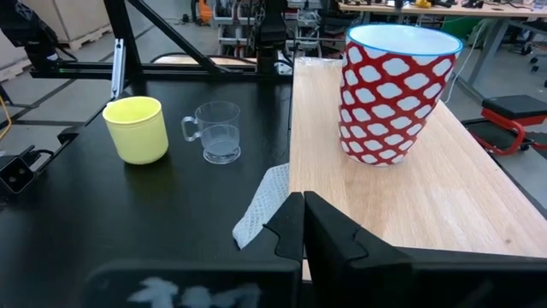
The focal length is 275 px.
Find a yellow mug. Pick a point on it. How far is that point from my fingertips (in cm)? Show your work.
Where the fingertips would meet: at (301, 201), depth: about 10.9 cm
Yellow mug: at (137, 128), depth: about 41.9 cm
Forward = object depth - fingertip depth = 41.9 - 10.9 = 31.0 cm
Right of the fingertips: about -22.3 cm
Down from the fingertips: about -5.8 cm
Total distance = sqrt(forward^2 + right^2 + down^2) = sqrt(31.0^2 + (-22.3)^2 + (-5.8)^2) = 38.6 cm
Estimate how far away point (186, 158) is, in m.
0.49
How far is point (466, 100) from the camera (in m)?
3.04
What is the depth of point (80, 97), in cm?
259.8
